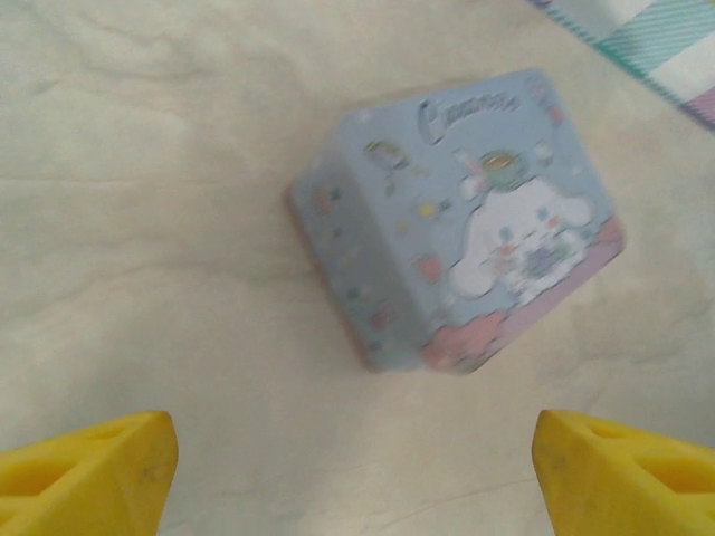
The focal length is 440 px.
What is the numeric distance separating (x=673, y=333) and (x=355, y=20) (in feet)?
1.31

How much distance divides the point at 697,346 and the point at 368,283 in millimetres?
404

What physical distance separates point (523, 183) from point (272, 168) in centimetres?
14.2

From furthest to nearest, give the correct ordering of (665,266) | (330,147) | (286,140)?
(665,266) > (286,140) > (330,147)

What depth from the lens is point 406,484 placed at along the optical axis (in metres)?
0.25

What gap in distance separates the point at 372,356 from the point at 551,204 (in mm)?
133

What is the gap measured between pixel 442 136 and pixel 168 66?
0.510 feet

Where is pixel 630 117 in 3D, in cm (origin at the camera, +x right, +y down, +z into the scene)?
(30.8, -16.7, 47.8)

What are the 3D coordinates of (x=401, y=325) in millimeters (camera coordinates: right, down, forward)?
(23, 26, 203)

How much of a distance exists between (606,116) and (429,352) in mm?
399

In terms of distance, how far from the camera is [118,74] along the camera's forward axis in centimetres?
22.7

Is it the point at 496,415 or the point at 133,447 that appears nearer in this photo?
the point at 133,447

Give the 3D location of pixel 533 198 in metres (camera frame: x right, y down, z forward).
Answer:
(0.101, -0.039, 0.242)

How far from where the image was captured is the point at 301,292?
0.24m

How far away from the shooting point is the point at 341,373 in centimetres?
24.5

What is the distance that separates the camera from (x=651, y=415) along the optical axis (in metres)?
0.37

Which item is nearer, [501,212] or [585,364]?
[501,212]

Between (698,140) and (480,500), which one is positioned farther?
(698,140)

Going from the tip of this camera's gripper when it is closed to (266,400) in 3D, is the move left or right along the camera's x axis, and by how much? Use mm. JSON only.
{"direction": "left", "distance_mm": 44}

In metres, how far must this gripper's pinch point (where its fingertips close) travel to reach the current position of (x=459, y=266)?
0.13

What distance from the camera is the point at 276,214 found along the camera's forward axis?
9.83 inches

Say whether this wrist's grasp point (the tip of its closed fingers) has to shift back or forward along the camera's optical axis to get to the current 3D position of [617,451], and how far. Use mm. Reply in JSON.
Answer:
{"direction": "back", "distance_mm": 22}

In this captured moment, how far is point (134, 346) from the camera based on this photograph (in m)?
0.20

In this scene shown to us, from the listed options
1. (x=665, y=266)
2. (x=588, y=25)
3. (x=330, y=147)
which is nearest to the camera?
(x=330, y=147)

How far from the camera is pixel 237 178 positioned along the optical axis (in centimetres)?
24.4

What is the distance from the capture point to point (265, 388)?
8.80 inches

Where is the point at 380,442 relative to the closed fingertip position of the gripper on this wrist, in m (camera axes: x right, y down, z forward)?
(0.016, 0.062, 0.153)
